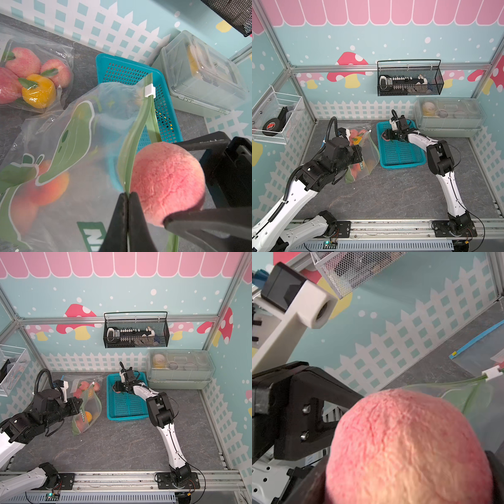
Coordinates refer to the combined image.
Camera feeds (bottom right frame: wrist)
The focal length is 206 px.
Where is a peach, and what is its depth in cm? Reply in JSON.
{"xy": [404, 432], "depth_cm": 7.5}
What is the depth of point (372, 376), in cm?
77.5
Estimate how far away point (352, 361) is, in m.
0.719
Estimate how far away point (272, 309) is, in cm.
17.4
